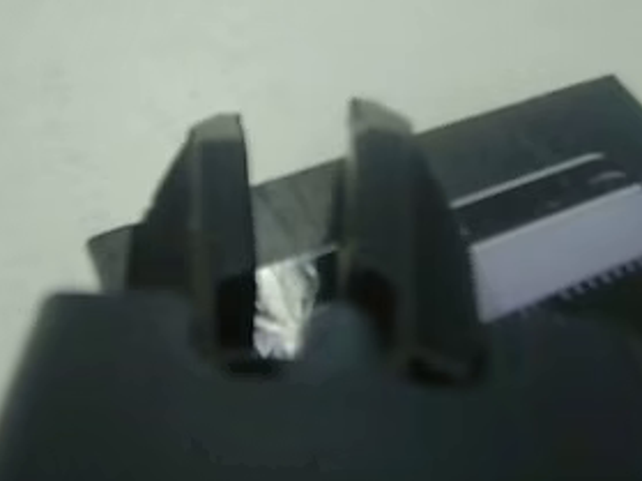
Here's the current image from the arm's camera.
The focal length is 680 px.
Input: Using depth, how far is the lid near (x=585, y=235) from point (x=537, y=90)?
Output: 0.064 m.
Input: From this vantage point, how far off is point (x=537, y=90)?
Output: 0.179 m.
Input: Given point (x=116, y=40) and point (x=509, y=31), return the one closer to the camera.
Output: Point (x=116, y=40).
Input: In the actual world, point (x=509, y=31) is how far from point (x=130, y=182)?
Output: 0.115 m.
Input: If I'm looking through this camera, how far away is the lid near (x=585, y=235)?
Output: 0.129 m.
